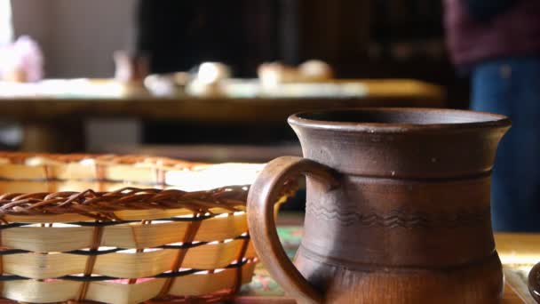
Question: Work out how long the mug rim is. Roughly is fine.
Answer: That's around 10 centimeters.

